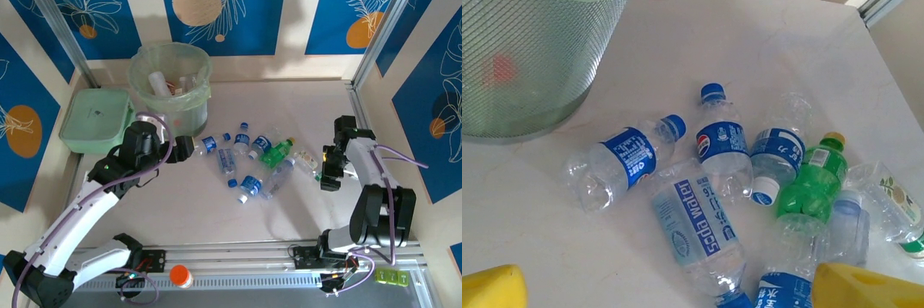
finger-to-plastic bottles seen at [697, 225] gap: 23.3 centimetres.
the bin seen at [500, 45] approach depth from the jaw tips: 15.3 centimetres.
claw alignment to the bin seen at [500, 45]: 10.6 centimetres left / 4.2 centimetres up.
